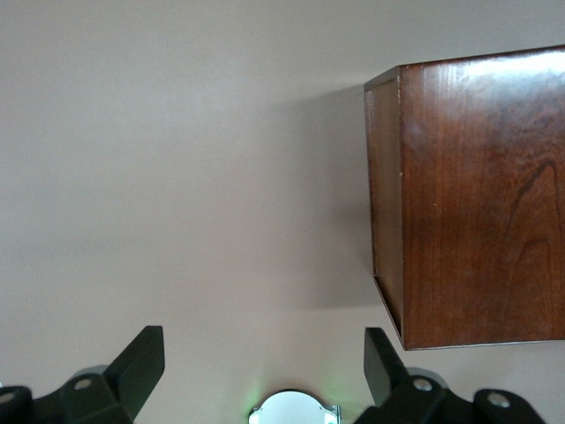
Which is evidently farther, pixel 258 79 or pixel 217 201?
pixel 217 201

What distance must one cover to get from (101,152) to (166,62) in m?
0.199

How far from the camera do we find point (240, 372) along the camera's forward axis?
718 millimetres

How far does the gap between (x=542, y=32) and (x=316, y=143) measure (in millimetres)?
378

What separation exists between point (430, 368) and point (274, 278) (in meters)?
0.370

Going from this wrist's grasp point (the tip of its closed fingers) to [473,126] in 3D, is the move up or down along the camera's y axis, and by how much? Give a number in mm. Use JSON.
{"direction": "up", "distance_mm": 157}

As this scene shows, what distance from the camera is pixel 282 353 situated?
2.295 feet

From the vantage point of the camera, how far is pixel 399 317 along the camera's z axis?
453 mm

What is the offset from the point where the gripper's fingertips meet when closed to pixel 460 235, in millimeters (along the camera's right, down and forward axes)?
(213, -40, 229)

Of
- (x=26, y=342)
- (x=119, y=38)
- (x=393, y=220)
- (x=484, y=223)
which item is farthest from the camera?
(x=26, y=342)

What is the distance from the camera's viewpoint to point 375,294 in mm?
651

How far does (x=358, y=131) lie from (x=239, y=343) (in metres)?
0.474

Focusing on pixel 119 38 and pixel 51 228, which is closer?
pixel 119 38

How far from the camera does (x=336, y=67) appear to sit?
548 millimetres

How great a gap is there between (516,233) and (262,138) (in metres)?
0.394

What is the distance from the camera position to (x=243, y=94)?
1.868 ft

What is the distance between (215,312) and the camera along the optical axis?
0.683 metres

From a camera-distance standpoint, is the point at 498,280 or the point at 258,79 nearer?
the point at 498,280

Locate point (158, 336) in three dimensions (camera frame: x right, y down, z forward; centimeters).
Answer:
(-5.8, 5.5, 15.6)

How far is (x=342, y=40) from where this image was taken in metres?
0.537

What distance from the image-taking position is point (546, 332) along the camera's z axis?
1.386 ft

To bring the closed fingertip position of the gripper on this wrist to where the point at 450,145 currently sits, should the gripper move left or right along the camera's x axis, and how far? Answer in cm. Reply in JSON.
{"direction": "right", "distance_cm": 18.8}

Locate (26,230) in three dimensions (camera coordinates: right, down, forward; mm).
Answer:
(-503, 29, 658)

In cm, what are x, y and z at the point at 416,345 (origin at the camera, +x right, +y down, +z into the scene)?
(16.9, 16.8, 44.0)

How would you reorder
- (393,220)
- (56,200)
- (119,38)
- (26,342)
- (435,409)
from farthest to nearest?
1. (26,342)
2. (56,200)
3. (119,38)
4. (393,220)
5. (435,409)

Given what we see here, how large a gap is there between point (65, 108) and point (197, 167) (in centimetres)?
24.9

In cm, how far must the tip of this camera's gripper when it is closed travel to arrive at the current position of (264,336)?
55.9
